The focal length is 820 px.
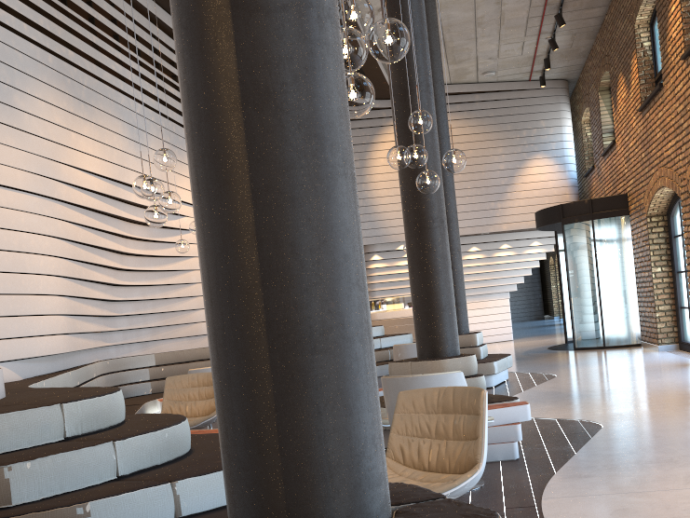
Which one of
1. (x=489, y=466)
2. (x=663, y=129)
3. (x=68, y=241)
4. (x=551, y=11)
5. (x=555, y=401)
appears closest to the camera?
(x=489, y=466)

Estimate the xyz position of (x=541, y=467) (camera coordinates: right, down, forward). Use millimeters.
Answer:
(1336, 1411, 5445)

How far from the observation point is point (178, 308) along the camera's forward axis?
11137 millimetres

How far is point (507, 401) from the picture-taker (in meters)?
6.42

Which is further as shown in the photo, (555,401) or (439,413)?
(555,401)

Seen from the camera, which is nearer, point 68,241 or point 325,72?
point 325,72

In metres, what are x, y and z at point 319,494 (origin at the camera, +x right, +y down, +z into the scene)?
(-0.05, 0.49, 1.68)

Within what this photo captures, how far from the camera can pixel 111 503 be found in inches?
128

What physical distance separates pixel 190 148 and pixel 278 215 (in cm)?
27

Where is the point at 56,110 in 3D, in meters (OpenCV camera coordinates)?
(-2.74, -1.40, 8.04)

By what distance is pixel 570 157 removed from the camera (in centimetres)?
1982

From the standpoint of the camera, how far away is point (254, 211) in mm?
1721

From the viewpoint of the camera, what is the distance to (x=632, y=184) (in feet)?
47.4

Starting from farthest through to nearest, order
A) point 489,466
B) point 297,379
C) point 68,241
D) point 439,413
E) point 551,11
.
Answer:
1. point 551,11
2. point 68,241
3. point 489,466
4. point 439,413
5. point 297,379

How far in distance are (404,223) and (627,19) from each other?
27.8 ft

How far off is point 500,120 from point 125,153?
12121mm

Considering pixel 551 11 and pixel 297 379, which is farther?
pixel 551 11

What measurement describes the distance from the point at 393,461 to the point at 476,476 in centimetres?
56

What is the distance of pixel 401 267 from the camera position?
20.0 metres

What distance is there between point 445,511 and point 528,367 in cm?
1149

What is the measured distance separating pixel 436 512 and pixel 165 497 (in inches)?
75.5

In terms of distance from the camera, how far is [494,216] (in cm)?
1962

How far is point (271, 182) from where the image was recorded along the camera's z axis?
172 centimetres
